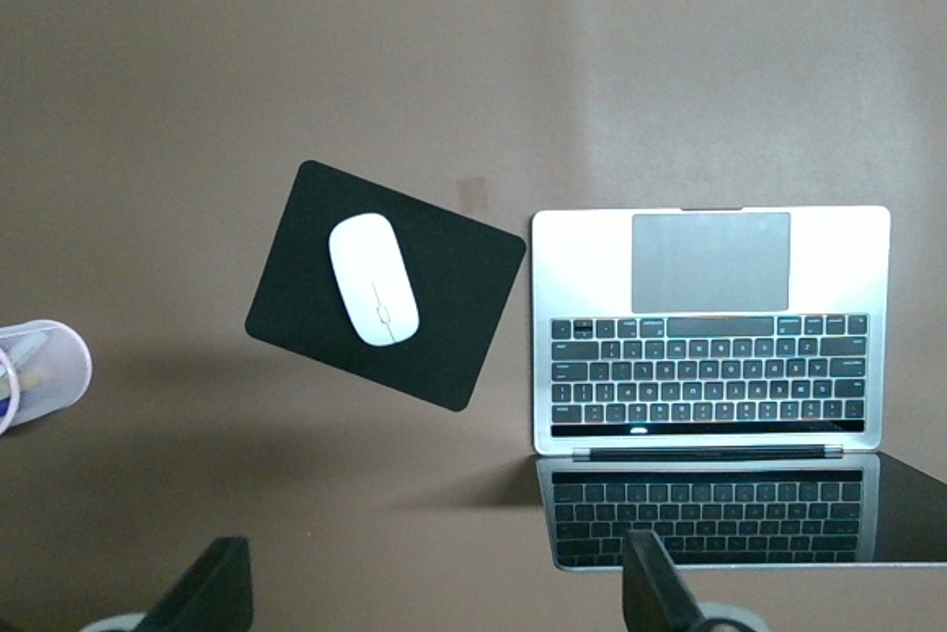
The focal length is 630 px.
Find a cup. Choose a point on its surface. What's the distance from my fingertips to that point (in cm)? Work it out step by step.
Where the fingertips would meet: pixel (440, 548), depth ≈ 16.4 cm
Cup: pixel (23, 371), depth ≈ 50.6 cm
Ahead = object depth - fingertip depth = 50.6 - 16.4 = 34.2 cm
Right of the fingertips ≈ -35.8 cm
Down from the fingertips ≈ -1.2 cm
Straight-line distance = √(ahead² + right² + down²) = √(34.2² + (-35.8)² + (-1.2)²) = 49.5 cm
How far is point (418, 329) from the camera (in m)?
0.55
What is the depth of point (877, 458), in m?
0.53
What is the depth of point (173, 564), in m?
0.57
